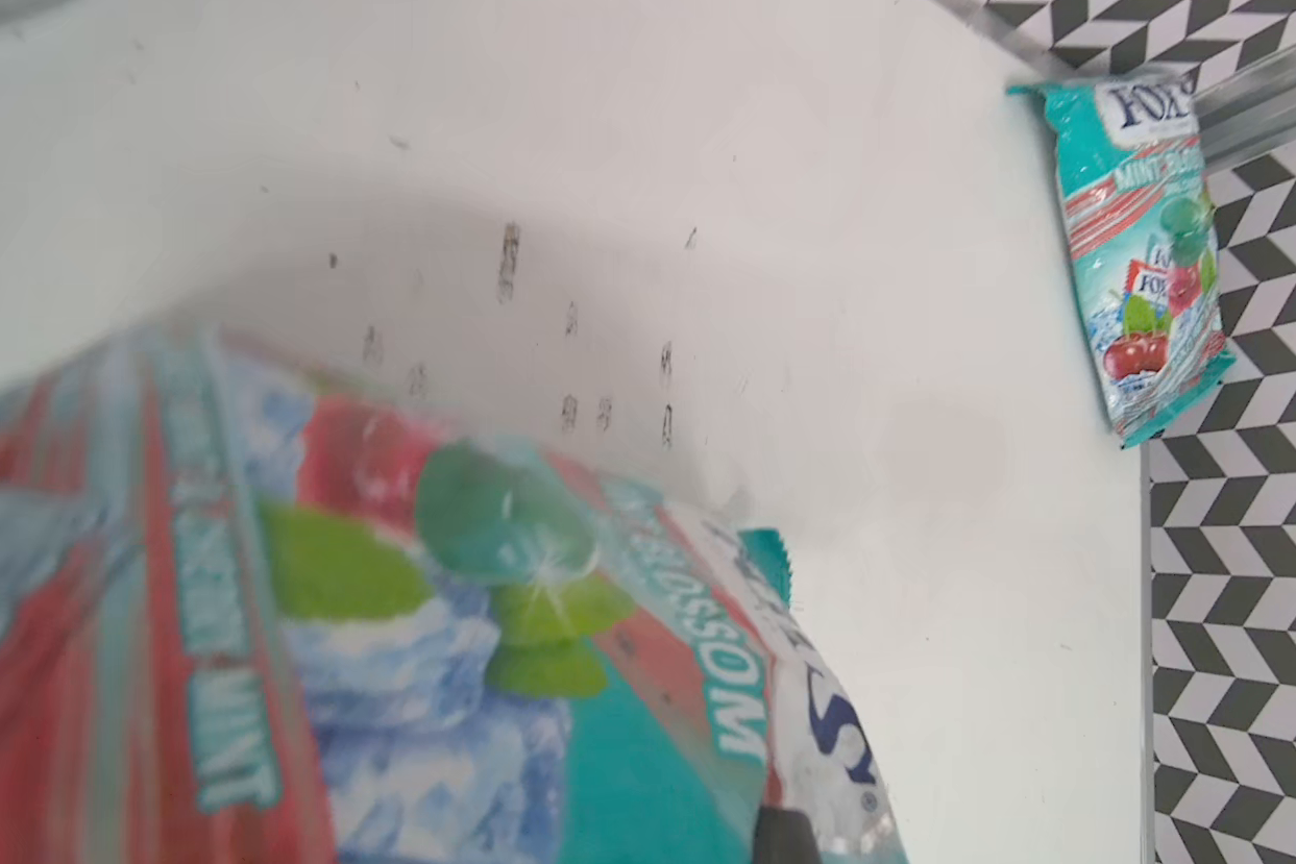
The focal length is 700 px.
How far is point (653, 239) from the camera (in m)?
0.224
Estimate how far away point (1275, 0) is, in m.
0.349
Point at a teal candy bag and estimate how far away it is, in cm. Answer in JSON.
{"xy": [1131, 159], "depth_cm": 33.2}
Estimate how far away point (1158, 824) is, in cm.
40.1
